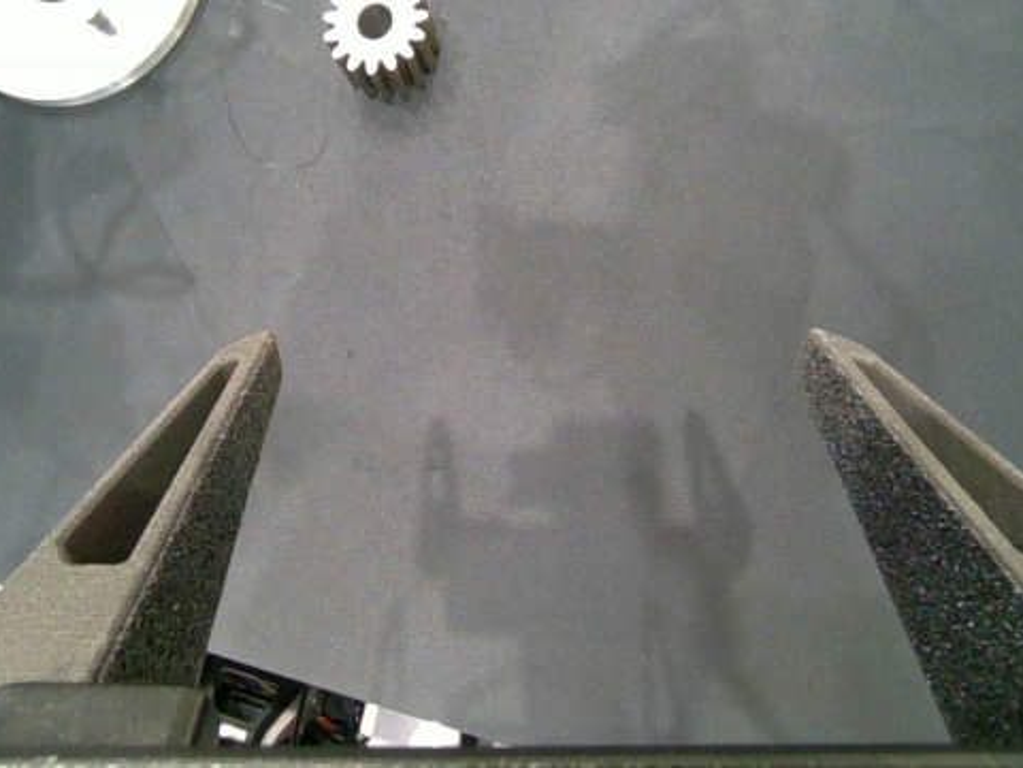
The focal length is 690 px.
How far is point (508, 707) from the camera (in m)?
0.278
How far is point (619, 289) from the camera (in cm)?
27.7
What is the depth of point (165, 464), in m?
0.094
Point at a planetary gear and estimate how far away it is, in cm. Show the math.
Pixel: (384, 35)
Endpoints: (333, 51), (437, 51)
Span in pixels = 437 - 333 = 104 px
Real span ~ 4.1 cm
Depth = focal length * real span / span in pixels = 690 * 4.1 / 104 = 27.2 cm
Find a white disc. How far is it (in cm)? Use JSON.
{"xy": [56, 52], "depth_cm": 30.4}
